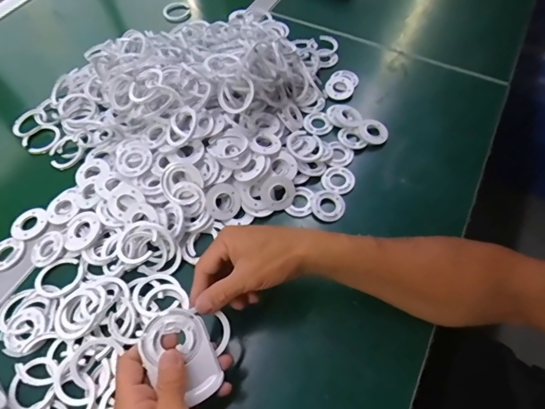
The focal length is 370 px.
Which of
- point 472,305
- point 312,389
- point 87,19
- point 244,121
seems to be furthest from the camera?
point 87,19

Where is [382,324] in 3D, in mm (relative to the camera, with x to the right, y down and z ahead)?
(120, 130, 395)

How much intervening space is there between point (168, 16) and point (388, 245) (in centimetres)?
61.3

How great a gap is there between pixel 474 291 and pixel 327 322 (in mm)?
156

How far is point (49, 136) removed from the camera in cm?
59.2

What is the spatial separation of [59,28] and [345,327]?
1.853 m

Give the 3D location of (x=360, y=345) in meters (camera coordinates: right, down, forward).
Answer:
(0.095, 0.151, 0.393)

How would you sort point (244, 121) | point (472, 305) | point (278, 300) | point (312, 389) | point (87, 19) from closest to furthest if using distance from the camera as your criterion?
1. point (472, 305)
2. point (312, 389)
3. point (278, 300)
4. point (244, 121)
5. point (87, 19)

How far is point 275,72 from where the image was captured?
1.598ft

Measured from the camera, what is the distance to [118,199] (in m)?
0.463

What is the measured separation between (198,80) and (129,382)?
1.136 ft

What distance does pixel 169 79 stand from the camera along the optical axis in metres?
0.496

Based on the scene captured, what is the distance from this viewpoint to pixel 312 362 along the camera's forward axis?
0.398 metres

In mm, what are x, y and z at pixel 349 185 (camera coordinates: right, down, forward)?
(104, -26, 495)

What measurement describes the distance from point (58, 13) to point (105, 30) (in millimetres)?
180

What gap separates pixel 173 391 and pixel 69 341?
0.162 m

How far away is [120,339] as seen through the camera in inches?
15.83

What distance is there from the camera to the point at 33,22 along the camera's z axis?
5.451 feet

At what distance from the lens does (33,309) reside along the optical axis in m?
0.435

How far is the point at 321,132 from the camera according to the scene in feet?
1.813

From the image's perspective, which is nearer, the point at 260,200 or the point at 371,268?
the point at 371,268

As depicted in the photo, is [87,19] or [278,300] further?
[87,19]

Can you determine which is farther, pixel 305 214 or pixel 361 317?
pixel 305 214
